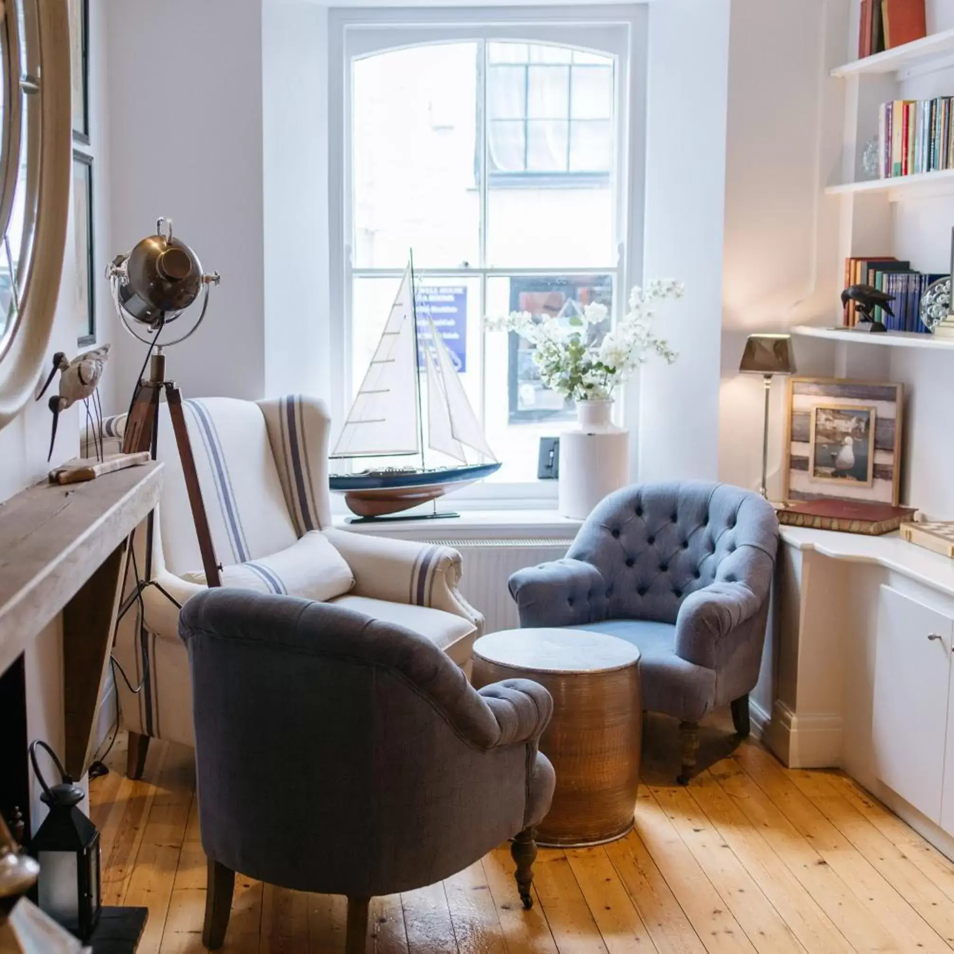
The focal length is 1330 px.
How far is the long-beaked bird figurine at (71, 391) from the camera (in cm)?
237.9
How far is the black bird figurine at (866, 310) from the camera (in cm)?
405.5
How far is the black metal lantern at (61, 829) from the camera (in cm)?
219.3
